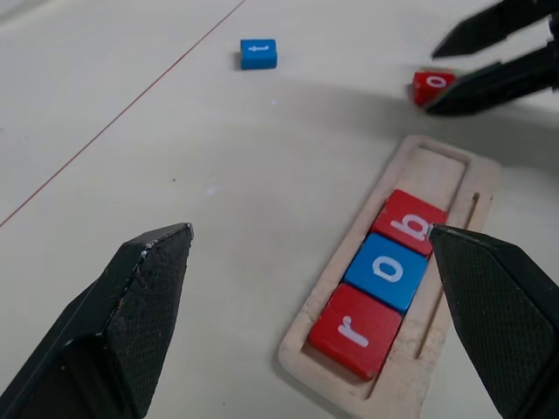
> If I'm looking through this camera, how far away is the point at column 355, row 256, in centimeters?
Its depth is about 17.2 centimeters.
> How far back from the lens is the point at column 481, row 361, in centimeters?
It's about 7.6 centimeters away.
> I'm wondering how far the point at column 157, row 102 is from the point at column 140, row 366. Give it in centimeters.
Approximately 21.3 centimeters.
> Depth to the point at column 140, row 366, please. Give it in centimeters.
About 6.8 centimeters.
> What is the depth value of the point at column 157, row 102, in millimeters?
Roughly 243 millimeters.
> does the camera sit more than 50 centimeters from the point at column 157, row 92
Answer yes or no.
no
